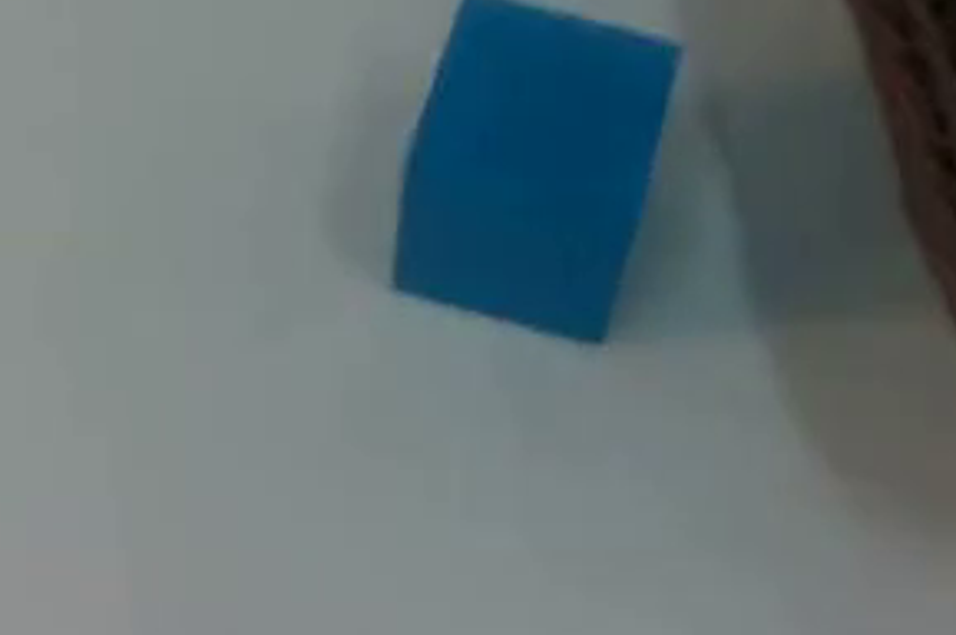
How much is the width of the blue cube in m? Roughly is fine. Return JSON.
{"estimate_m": 0.05}
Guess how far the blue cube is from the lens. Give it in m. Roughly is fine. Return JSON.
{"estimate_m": 0.41}
